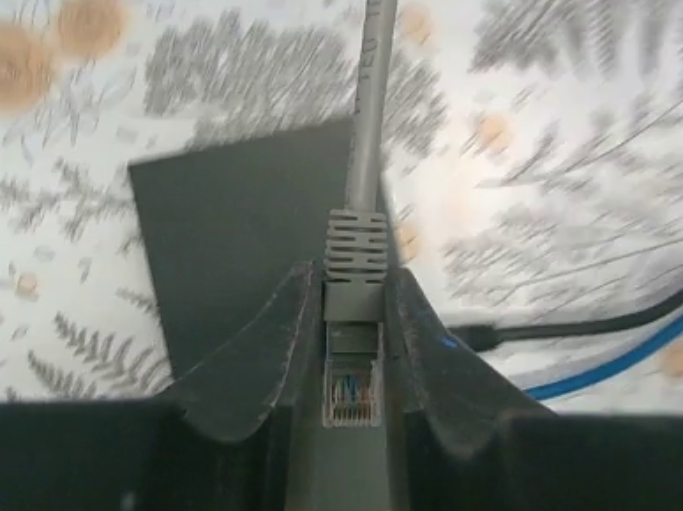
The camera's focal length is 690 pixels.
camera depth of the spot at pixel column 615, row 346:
306mm.
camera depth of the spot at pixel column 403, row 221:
303mm.
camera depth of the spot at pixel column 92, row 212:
300mm.
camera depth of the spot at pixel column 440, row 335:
103mm.
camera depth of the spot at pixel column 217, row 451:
43mm.
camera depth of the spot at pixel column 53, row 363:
303mm.
